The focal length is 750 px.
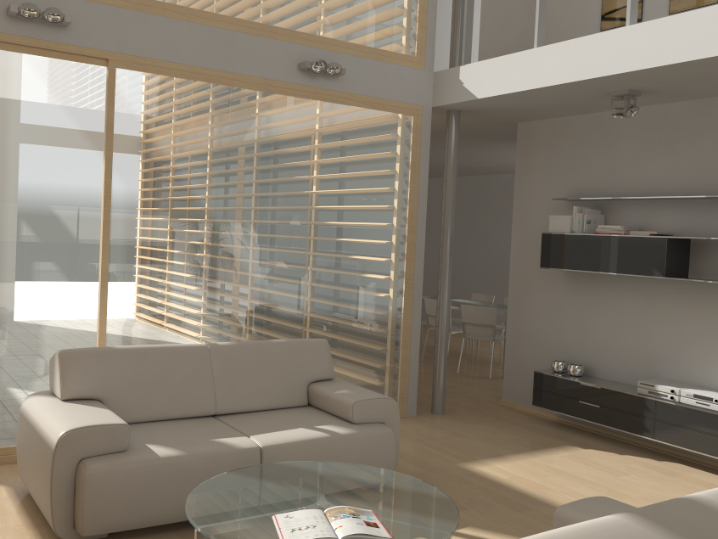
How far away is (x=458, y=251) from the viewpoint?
13.5 m

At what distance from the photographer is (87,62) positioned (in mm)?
4909

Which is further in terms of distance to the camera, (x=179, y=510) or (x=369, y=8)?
(x=369, y=8)

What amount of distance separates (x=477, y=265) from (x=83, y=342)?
8990mm

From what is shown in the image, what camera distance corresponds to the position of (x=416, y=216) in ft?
21.3

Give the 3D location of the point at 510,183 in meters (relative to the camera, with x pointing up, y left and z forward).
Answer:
(1.42, -2.50, 12.47)

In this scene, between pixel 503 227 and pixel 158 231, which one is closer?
pixel 158 231

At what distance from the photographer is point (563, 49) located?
533cm

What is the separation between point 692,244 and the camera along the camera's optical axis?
5692 mm

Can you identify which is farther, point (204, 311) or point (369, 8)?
point (369, 8)

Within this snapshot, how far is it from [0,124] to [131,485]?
8.10ft

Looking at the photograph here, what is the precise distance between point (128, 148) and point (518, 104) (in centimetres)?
315

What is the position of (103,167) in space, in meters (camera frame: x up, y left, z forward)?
(0.68, 1.72, 5.01)

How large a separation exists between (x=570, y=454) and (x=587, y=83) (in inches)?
107

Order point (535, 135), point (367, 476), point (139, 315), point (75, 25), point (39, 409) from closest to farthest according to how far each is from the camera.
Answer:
point (367, 476) < point (39, 409) < point (75, 25) < point (139, 315) < point (535, 135)

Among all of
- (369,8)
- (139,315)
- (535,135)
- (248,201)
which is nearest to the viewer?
(139,315)

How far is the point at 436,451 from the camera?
5.55 m

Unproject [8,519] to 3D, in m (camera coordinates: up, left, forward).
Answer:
(-1.30, 1.81, 3.89)

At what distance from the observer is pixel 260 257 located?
5689mm

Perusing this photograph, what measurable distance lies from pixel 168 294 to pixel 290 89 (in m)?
1.81

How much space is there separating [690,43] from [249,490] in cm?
360

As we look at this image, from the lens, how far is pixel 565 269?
6304mm

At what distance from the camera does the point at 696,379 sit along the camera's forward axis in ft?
18.6
